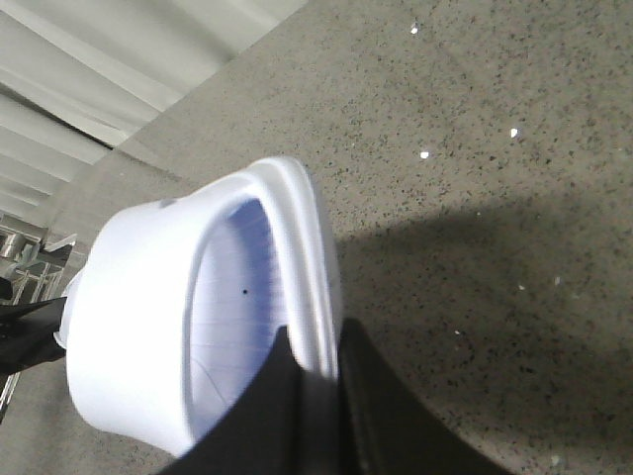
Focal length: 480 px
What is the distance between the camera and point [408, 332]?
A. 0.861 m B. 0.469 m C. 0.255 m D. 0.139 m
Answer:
C
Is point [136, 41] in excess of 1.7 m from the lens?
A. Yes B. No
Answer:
B
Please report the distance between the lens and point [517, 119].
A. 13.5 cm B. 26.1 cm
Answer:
B
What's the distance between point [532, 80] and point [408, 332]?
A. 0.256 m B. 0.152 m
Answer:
B
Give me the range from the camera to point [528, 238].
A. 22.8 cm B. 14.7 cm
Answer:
A
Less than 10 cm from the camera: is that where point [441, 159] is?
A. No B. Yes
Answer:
A
